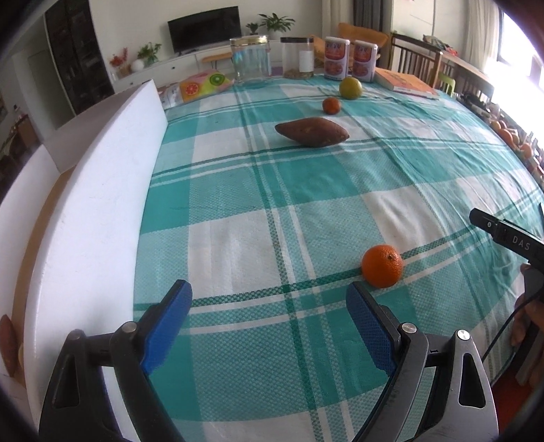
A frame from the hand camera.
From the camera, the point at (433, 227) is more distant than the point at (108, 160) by 1.3 inches.
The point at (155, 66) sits 70.9 inches from the camera.
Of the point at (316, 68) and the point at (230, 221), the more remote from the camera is the point at (316, 68).
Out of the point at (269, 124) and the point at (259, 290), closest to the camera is the point at (259, 290).
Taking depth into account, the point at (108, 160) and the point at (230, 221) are 5.2 inches apart.
